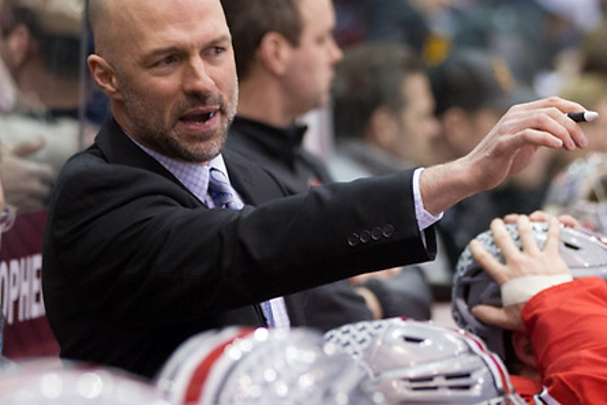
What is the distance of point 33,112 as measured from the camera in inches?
260

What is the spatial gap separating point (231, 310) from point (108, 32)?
0.52 m

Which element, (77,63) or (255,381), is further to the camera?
(77,63)

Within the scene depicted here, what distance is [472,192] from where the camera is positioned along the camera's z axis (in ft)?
13.6

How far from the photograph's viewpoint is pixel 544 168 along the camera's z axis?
11656 millimetres

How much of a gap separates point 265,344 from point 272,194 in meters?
2.22

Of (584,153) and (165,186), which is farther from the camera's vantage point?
(584,153)

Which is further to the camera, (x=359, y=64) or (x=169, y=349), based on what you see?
(x=359, y=64)

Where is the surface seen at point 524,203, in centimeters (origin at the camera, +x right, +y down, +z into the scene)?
(87, 1, 1131)

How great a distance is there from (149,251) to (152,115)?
0.42m

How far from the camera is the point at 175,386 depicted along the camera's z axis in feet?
9.71

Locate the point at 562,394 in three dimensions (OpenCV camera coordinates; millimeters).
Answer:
(388, 288, 4301)

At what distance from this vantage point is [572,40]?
1696 centimetres

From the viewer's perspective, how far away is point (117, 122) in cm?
475

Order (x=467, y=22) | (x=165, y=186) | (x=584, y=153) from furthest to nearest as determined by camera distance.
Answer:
(x=467, y=22) > (x=584, y=153) > (x=165, y=186)

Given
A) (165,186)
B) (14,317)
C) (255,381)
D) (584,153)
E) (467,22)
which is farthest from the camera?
(467,22)

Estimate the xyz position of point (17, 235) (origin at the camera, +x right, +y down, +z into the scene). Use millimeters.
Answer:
(-611, 70, 6148)

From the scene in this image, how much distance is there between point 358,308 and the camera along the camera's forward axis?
6.41 metres

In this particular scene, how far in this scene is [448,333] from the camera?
394 centimetres

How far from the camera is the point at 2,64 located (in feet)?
20.7

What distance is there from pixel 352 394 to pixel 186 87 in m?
1.56

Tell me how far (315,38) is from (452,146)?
397 cm

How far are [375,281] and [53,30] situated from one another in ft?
3.92
